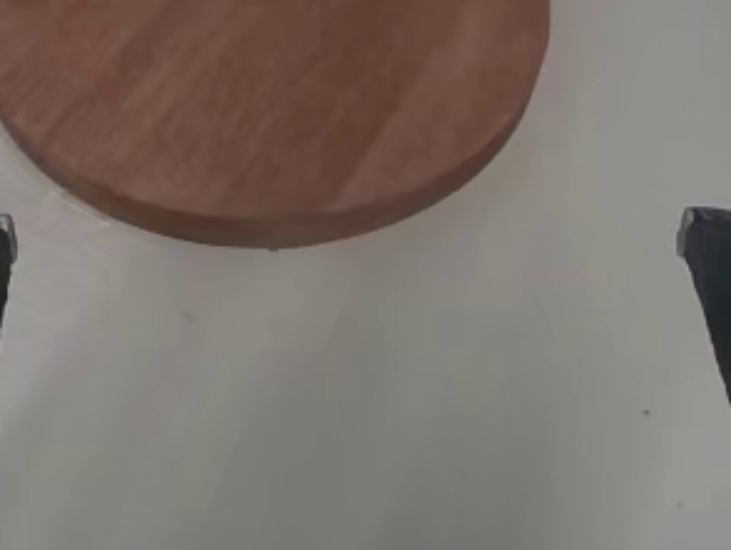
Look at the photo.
Input: Is the camera closer to pixel (336,287) than to pixel (515,518)? True or false?
Output: False.
Input: Depth estimate for pixel (262,294), please.
Output: About 20.3 cm.
Input: the depth at pixel (508,322)?
Output: About 20.4 cm.
Input: Can you tell how far pixel (272,18) is from the camera?
Output: About 21.5 cm.
